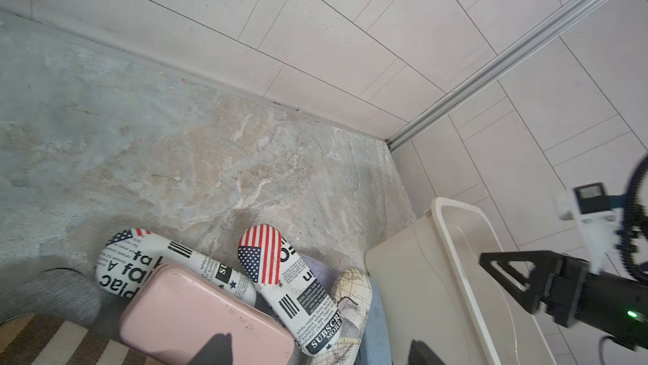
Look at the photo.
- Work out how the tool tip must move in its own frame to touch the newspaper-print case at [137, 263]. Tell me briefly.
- You'd move 170 millimetres left, 89 millimetres down and 137 millimetres forward.
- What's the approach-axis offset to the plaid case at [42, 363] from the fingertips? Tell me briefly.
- Roughly 48 millimetres ahead of the tips.
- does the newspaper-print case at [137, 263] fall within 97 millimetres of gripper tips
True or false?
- False
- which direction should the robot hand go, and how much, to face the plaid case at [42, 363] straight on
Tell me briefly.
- Approximately 180 millimetres left and 88 millimetres down.
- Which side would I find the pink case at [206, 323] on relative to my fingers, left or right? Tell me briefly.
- Left for the pink case at [206, 323].
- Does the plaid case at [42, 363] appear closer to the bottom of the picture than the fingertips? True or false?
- True.
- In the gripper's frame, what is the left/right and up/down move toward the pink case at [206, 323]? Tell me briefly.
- Move 107 millimetres left and 137 millimetres down.
